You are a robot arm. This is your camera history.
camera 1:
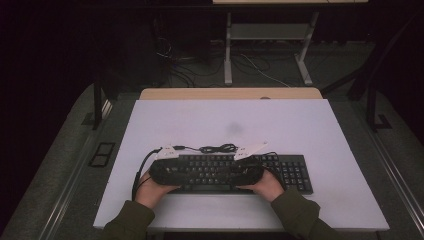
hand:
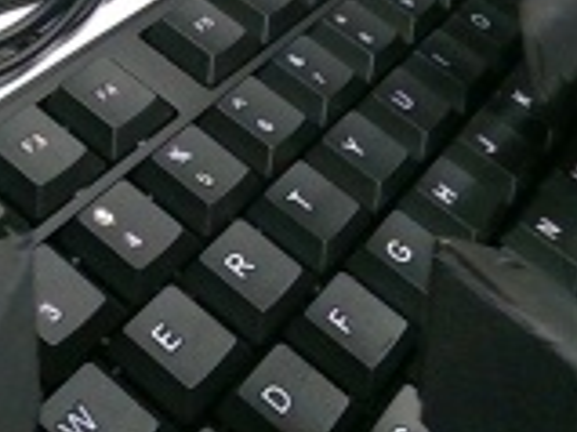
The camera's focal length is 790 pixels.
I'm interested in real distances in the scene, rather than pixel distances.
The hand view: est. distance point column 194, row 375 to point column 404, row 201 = 5.6 cm
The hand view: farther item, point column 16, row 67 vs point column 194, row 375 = Point column 16, row 67
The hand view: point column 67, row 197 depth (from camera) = 13.2 cm
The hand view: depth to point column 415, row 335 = 14.0 cm
